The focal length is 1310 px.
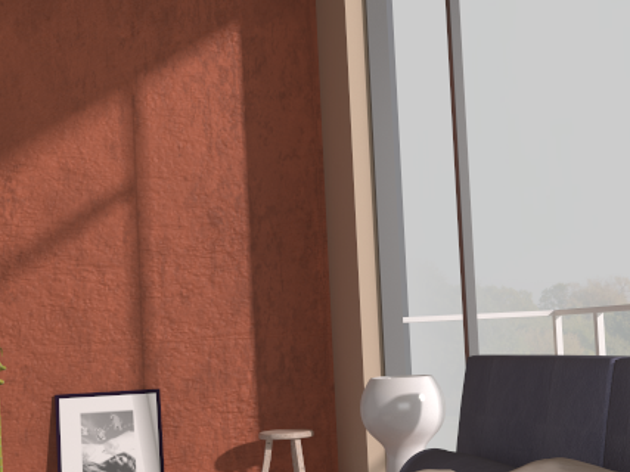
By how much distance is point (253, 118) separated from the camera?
239 inches

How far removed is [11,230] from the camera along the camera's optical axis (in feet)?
19.1

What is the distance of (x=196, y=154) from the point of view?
6011 mm

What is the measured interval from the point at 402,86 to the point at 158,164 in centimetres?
1842

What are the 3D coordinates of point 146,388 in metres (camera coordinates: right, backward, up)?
(-0.75, -5.87, -0.68)

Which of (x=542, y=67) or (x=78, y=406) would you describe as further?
(x=542, y=67)

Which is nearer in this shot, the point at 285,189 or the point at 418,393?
the point at 418,393

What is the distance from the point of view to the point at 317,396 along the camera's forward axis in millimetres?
6029

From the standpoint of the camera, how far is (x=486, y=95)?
23308mm

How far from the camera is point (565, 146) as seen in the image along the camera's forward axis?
22.6 metres

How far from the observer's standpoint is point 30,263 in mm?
5817

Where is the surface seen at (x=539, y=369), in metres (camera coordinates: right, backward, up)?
(0.46, -2.68, -0.28)

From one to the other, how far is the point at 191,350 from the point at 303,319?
54 centimetres

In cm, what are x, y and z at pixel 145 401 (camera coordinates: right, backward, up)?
(-76, -585, -74)

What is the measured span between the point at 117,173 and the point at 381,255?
1295 millimetres

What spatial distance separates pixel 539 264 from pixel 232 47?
56.5 feet

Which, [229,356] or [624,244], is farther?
[624,244]

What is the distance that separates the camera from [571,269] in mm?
22436

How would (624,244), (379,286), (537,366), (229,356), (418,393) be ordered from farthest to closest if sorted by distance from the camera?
(624,244)
(229,356)
(379,286)
(418,393)
(537,366)

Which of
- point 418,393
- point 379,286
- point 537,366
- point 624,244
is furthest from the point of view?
point 624,244

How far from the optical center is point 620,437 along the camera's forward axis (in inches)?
89.0

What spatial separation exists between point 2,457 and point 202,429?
0.88 meters

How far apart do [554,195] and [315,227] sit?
1707 cm
